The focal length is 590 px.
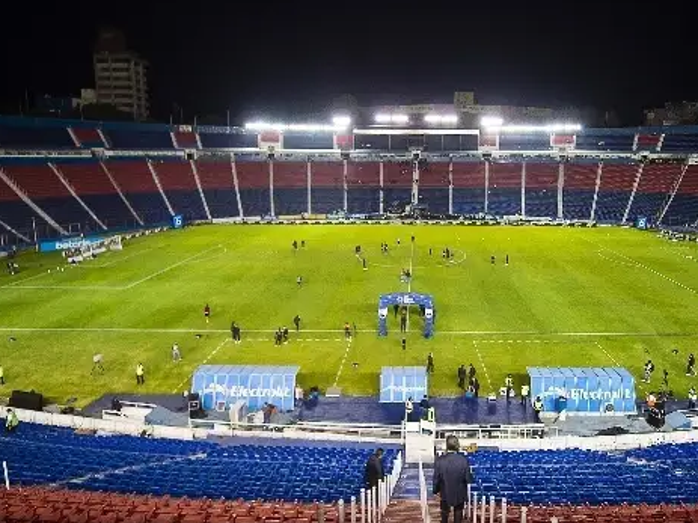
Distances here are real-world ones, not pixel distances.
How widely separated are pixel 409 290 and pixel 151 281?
19421mm

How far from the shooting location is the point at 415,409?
23.4 m

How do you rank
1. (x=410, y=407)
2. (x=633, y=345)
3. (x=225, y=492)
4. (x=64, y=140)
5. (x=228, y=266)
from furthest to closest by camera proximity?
(x=64, y=140) > (x=228, y=266) > (x=633, y=345) > (x=410, y=407) > (x=225, y=492)

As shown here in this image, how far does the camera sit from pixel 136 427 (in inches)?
887

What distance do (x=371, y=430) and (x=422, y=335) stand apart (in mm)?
11347

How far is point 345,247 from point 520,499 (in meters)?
45.8

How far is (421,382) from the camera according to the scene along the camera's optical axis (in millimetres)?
24318

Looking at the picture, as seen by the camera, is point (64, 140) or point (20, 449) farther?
point (64, 140)

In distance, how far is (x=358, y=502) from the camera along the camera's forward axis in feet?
42.7

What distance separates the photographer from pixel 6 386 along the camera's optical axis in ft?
92.0

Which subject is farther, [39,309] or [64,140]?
[64,140]

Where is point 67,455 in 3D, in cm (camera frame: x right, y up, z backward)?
(-809, -562, -1902)

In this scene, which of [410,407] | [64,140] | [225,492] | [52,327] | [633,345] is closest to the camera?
[225,492]

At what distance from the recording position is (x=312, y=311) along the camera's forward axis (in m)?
37.7

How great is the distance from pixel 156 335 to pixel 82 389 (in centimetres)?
699

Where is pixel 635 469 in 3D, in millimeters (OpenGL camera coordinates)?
(8185, -5951, -16412)

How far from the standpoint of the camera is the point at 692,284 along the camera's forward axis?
40947mm

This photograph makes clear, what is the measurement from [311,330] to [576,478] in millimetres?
20282

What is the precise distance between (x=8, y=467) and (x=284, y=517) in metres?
11.2

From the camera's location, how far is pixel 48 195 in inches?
2717

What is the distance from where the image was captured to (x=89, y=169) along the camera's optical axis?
76837 millimetres

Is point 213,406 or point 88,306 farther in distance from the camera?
point 88,306

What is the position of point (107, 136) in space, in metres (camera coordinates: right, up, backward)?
(-31.83, 16.93, -83.57)
